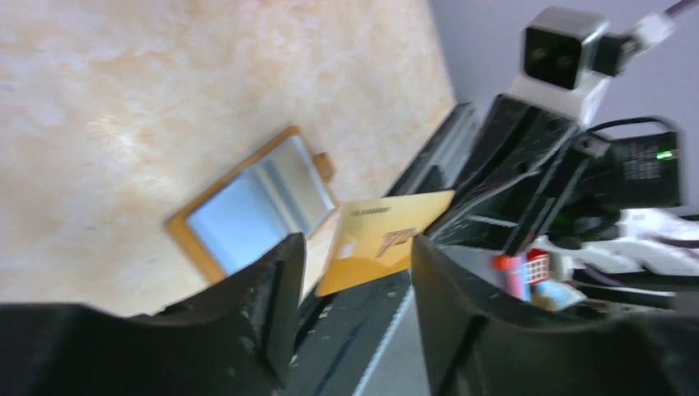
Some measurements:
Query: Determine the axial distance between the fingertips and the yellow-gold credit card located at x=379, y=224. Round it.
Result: 2 cm.
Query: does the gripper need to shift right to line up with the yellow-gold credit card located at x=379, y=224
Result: Yes.
